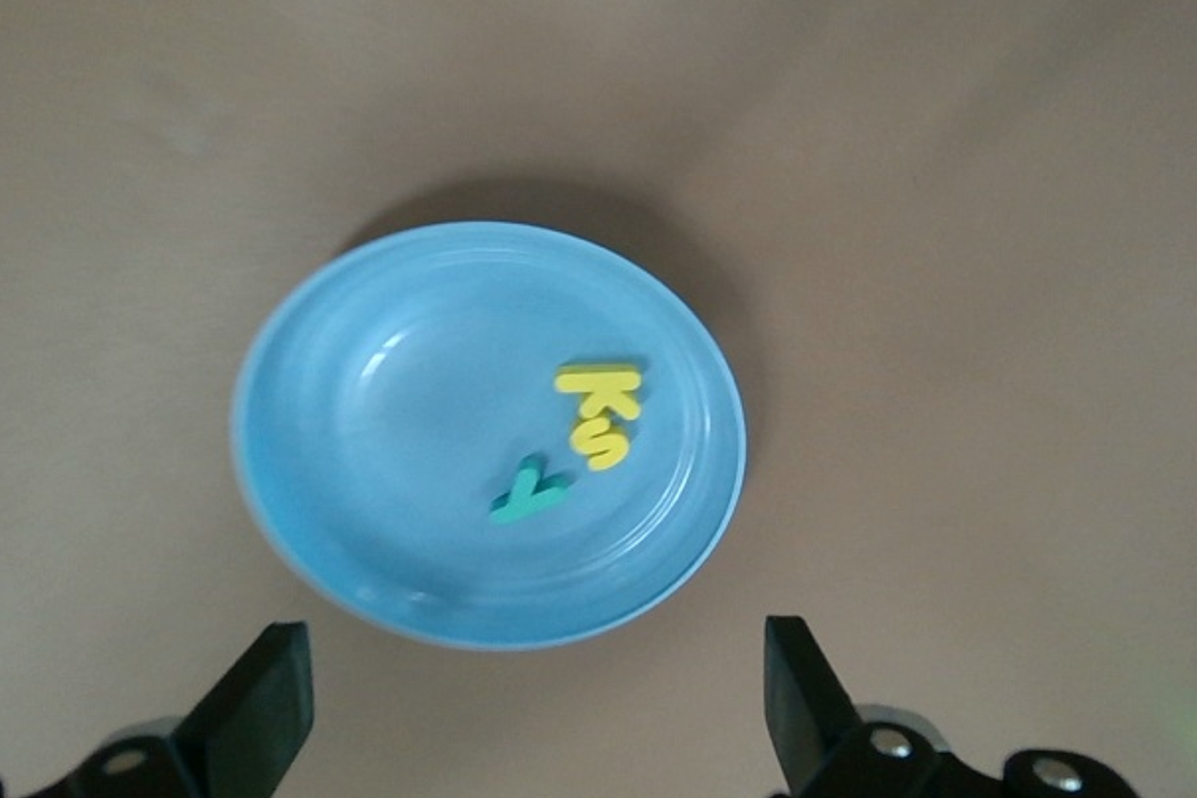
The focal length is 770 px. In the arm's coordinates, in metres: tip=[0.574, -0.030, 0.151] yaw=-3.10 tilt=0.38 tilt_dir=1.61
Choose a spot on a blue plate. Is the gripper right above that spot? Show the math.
Blue plate: at (396, 395)
Where the gripper would land: (561, 330)
Error right in the picture ≈ -0.067 m
Error up in the picture ≈ -0.026 m
Picture right, in the arm's axes = (cos(yaw), sin(yaw)) = (cos(-3.10), sin(-3.10)) = (-0.999, -0.042)
Picture up, in the arm's axes = (-sin(yaw), cos(yaw)) = (0.042, -0.999)
Move = error right × picture right + error up × picture up = -0.067 × (-0.999, -0.042) + (-0.026) × (0.042, -0.999) = (0.066, 0.029) m
New position = tip + move = (0.574, -0.030) + (0.066, 0.029) = (0.640, -0.001) m
Length of the move = √(0.066² + 0.029²) = 0.072 m
Lined up (within 0.02 m)? 0.072 ≥ 0.02, so no
